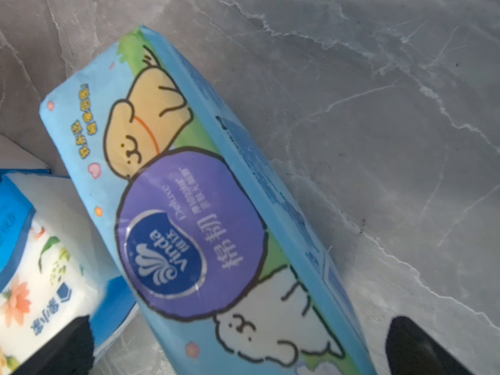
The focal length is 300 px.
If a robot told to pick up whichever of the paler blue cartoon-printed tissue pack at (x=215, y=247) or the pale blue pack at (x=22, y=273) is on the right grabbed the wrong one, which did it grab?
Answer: the pale blue pack
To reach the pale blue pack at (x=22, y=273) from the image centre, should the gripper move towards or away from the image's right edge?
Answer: away from
